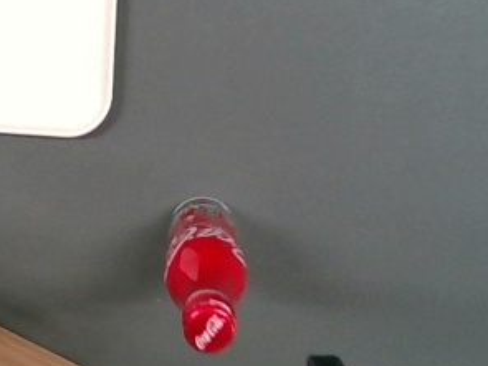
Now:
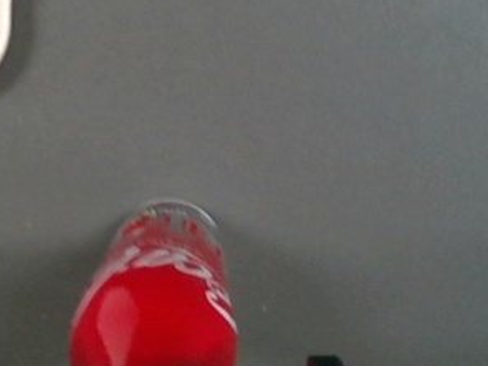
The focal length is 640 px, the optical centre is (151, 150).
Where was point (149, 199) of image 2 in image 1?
[191, 197]
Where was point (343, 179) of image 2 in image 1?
[306, 187]
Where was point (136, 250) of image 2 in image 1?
[195, 228]
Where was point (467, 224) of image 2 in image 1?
[379, 214]
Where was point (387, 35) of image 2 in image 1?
[334, 103]
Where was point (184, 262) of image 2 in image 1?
[220, 234]
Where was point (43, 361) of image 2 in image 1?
[124, 293]
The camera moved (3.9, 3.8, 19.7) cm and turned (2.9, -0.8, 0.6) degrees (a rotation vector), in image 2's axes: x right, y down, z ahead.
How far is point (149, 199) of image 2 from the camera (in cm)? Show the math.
In image 1: (191, 197)
Lens distortion: small
Without the rotation = (191, 197) rotated by (-2.9, 0.8, -0.6) degrees = (201, 229)
Shift in x = 201 - 149 = 52 px
Pixels from centre = 201 - 151 = 50 px
Depth = (focal length · move right - pixels from centre · move ahead) / shift = (640 · 3.9 - 50 · 19.7) / 52 = (2496 - 985) / 52 = 1511 / 52 = 29.1 cm
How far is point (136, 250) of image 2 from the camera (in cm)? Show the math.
In image 1: (195, 228)
Lens distortion: small
Without the rotation = (195, 228) rotated by (-2.9, 0.8, -0.6) degrees = (205, 261)
Shift in x = 205 - 136 = 69 px
Pixels from centre = 205 - 151 = 54 px
Depth = (focal length · move right - pixels from centre · move ahead) / shift = (640 · 3.9 - 54 · 19.7) / 69 = (2496 - 1063.8) / 69 = 1432.2 / 69 = 20.8 cm
